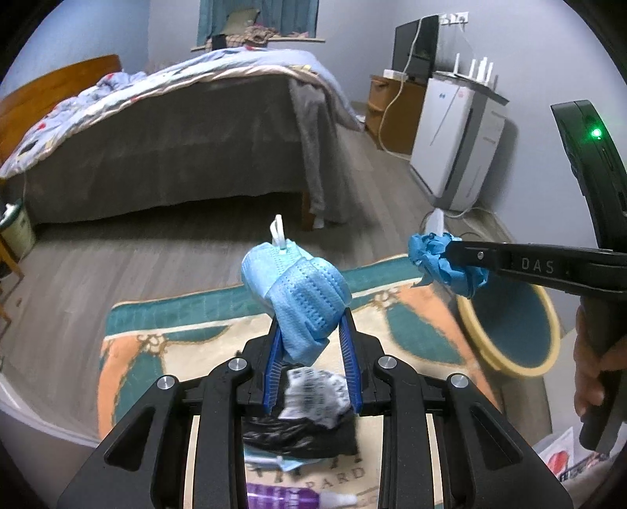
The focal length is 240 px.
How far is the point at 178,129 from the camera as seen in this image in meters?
0.53

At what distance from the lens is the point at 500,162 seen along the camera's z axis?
0.78m

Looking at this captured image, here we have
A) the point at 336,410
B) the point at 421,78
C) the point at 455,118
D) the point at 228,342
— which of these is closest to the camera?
the point at 336,410

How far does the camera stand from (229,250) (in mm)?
701

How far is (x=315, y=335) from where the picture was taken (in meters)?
0.11

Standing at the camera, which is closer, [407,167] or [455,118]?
[455,118]

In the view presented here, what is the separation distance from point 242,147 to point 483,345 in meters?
0.67

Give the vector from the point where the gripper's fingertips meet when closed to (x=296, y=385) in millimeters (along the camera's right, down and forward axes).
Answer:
(-17, 91, 84)

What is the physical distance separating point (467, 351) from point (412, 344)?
0.09 meters

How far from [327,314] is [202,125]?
650 mm

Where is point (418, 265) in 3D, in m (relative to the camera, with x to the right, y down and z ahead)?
(0.086, 0.006, 0.186)

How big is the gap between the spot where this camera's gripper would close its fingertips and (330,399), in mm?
116

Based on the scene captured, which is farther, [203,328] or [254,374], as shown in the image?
[203,328]

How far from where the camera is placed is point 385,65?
2147 mm

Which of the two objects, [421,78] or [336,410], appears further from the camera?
[421,78]

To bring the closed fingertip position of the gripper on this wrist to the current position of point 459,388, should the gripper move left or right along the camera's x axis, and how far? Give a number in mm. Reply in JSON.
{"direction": "right", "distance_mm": 46}

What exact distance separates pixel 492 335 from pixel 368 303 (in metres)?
0.39

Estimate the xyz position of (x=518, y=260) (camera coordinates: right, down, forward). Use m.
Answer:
(0.104, 0.001, 0.090)

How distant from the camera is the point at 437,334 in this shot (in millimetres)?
288

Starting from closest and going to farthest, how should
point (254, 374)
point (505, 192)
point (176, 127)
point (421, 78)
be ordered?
point (254, 374) < point (176, 127) < point (505, 192) < point (421, 78)

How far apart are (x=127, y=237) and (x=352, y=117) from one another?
886 millimetres

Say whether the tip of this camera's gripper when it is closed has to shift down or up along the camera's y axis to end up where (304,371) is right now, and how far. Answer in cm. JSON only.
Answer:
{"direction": "down", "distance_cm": 8.1}

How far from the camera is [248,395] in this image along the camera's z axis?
65 millimetres

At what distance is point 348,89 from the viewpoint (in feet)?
8.02

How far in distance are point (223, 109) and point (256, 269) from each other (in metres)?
0.58

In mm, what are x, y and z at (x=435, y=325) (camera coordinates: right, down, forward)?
(170, 93, 299)

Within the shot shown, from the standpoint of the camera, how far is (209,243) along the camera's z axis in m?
0.72
